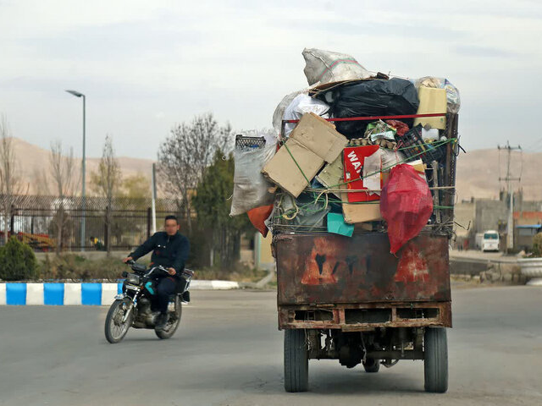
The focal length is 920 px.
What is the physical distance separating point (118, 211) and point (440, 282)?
107 feet

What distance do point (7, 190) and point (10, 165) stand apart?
2669 mm

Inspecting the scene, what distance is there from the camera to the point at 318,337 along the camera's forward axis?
908 centimetres

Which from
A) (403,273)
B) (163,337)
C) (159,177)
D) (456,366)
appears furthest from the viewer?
(159,177)

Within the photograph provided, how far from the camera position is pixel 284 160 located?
8.90m

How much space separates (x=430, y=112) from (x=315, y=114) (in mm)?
1116

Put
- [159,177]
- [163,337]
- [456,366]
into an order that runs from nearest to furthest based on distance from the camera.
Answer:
[456,366] → [163,337] → [159,177]

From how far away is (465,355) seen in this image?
12235 mm

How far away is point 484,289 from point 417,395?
20608 mm

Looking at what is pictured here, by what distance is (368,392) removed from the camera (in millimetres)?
9052

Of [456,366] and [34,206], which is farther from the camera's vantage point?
[34,206]

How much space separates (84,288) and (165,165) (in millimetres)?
29979

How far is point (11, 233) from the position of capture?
36.8 meters

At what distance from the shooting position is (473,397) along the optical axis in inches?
335

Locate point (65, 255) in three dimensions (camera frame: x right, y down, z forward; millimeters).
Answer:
(-6831, 1761, 30675)

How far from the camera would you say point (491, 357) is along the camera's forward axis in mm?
12023

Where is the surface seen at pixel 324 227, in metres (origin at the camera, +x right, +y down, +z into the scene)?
(0.51, 0.23, 8.72)

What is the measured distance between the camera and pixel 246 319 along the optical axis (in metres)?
19.0

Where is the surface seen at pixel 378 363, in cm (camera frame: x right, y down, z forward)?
(129, 191, 1098)

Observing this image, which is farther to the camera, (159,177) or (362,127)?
(159,177)

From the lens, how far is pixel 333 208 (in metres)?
8.78

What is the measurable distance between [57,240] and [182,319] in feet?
57.6

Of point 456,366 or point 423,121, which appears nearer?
point 423,121
